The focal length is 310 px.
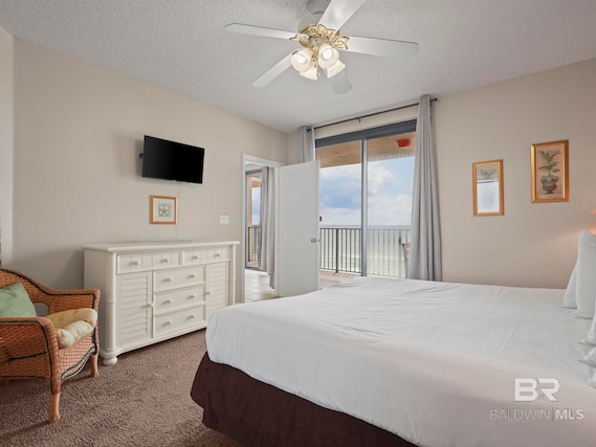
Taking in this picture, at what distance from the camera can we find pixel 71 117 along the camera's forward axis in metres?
2.68

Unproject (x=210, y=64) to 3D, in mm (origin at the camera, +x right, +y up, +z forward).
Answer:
(-831, 1495, 2866)

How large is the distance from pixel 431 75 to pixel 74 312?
3758mm

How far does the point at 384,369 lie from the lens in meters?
1.09

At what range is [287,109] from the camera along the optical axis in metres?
4.06

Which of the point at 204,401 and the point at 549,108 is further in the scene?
the point at 549,108

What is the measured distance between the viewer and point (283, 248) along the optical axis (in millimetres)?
4775

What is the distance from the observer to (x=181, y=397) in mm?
2001

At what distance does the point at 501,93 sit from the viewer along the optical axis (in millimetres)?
3352

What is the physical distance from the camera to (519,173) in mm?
3284

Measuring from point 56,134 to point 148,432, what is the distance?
249 centimetres

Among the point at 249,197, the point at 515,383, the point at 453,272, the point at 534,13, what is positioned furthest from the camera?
the point at 249,197

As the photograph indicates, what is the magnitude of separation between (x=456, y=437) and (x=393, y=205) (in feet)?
13.8

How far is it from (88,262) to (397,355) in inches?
105

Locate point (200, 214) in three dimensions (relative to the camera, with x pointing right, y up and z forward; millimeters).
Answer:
(-1212, 116, 3771)

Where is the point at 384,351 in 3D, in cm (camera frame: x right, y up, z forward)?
(32, -47, 116)

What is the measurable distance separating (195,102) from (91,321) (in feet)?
8.90

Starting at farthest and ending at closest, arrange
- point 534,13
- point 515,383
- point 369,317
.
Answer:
1. point 534,13
2. point 369,317
3. point 515,383

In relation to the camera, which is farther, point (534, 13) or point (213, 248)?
point (213, 248)

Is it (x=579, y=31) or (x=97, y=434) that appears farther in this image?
(x=579, y=31)

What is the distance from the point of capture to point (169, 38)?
96.1 inches

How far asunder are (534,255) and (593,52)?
1873 mm

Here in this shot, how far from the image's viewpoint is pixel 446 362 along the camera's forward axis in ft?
3.52
